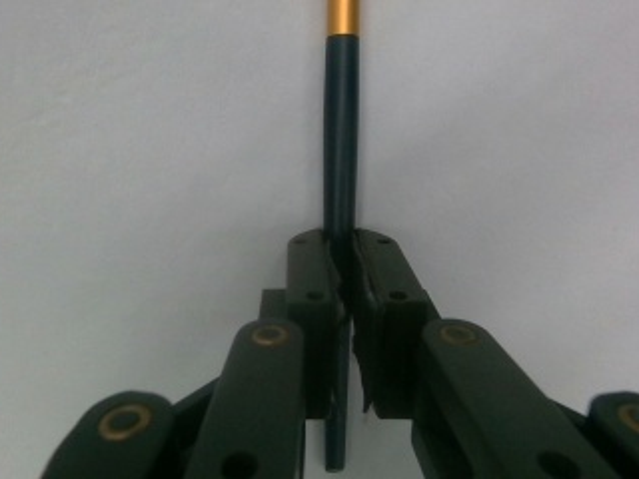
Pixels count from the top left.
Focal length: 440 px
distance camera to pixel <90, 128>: 10.1 cm
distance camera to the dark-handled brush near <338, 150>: 9.4 cm
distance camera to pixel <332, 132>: 9.9 cm
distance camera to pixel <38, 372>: 10.9 cm
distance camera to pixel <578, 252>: 11.9 cm
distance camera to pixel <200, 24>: 10.0 cm
